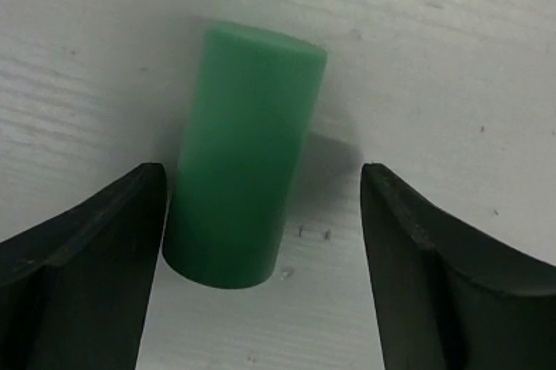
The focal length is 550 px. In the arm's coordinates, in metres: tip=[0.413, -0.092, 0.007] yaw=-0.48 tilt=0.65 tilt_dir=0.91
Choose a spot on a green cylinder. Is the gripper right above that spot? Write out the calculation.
Green cylinder: at (246, 158)
Spot straight below the gripper: (258, 202)
Offset right in the image ≈ -0.003 m
Offset up in the image ≈ 0.017 m
Image right, in the arm's axes = (cos(yaw), sin(yaw)) = (cos(-0.48), sin(-0.48)) = (0.887, -0.462)
Image up, in the arm's axes = (-sin(yaw), cos(yaw)) = (0.462, 0.887)
Move = offset right × image right + offset up × image up = -0.003 × (0.887, -0.462) + 0.017 × (0.462, 0.887) = (0.005, 0.016) m
Goal = tip + move = (0.413, -0.092) + (0.005, 0.016) = (0.418, -0.076) m
Length of the move = √(0.005² + 0.016²) = 0.017 m
Lined up (within 0.02 m)? 0.017 < 0.02, so yes
